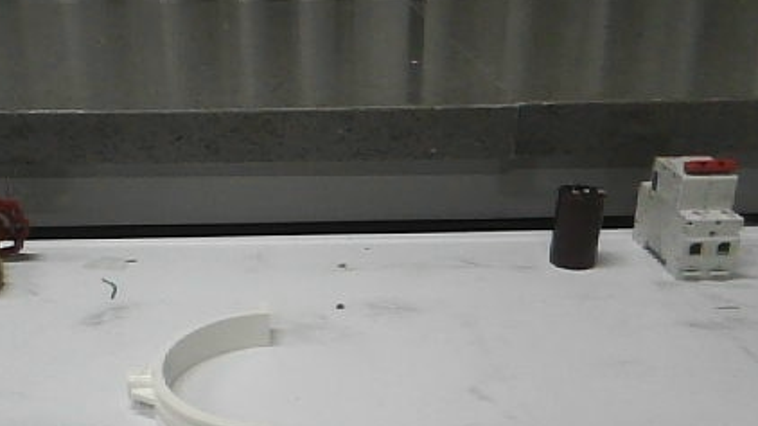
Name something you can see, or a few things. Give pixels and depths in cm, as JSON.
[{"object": "dark brown cylindrical coupling", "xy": [577, 227], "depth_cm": 57.7}]
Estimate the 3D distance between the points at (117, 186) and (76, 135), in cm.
5.0
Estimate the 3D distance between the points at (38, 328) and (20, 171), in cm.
16.5
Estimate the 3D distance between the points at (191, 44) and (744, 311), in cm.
89.8
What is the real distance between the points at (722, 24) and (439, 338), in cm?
105.5
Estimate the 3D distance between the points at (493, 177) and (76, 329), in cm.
32.3
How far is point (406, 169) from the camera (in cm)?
64.9
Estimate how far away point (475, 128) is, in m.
0.62
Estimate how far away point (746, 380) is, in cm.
46.0
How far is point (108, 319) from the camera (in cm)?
53.7
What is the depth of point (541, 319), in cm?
52.9
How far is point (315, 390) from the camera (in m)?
0.46
